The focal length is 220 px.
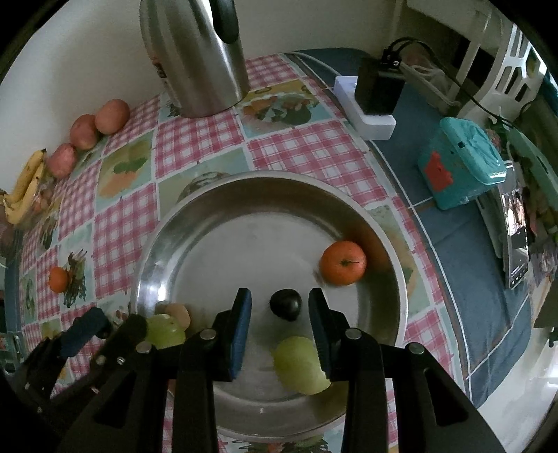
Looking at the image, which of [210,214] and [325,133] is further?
[325,133]

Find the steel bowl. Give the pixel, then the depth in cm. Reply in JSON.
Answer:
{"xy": [164, 251], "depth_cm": 18.1}

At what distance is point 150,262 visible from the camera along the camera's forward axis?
17.1cm

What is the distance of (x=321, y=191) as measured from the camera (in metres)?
0.176

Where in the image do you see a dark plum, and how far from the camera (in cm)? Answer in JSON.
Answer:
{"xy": [285, 304], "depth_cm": 15.8}

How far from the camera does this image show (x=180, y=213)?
0.179 metres

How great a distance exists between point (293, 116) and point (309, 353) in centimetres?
26.3

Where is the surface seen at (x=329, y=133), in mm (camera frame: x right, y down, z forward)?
(62, -128, 231)

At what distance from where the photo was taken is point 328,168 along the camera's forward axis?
0.217 metres

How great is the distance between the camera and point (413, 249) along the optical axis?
0.184 metres

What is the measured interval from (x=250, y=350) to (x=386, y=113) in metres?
0.293

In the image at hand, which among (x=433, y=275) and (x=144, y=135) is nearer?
(x=433, y=275)

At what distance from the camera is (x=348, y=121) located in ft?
0.776

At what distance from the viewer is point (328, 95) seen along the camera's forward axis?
10.07 inches

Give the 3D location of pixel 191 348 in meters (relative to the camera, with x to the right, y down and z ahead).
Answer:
(-0.031, 0.040, 0.066)

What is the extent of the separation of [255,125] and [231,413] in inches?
12.34

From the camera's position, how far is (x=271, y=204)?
0.649 feet

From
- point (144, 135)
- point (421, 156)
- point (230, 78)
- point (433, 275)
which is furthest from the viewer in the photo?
point (144, 135)

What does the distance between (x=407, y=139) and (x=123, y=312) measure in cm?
41.5
